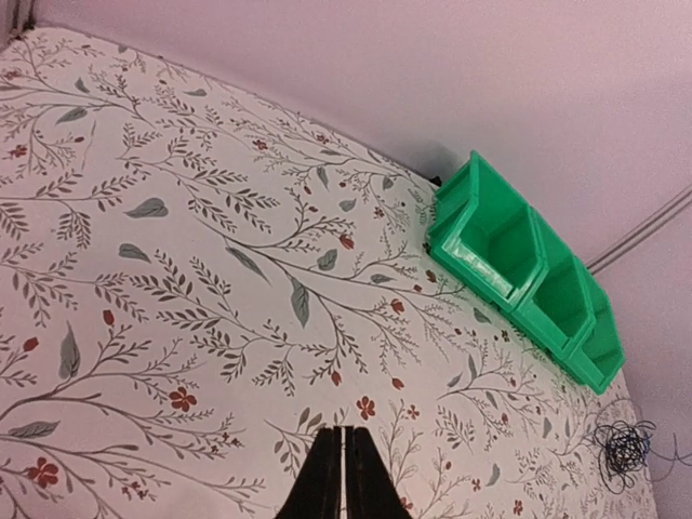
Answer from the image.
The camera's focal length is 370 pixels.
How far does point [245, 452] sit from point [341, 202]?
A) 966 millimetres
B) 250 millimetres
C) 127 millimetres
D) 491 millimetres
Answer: B
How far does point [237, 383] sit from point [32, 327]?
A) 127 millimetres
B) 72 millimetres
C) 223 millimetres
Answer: A
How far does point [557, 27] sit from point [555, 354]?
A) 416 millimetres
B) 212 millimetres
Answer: A
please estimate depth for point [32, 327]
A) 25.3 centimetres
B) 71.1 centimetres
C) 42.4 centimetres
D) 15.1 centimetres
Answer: D
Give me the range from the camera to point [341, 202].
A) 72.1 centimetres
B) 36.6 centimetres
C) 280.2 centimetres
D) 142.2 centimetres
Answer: B
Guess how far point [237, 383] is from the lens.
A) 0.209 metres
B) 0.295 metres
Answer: A
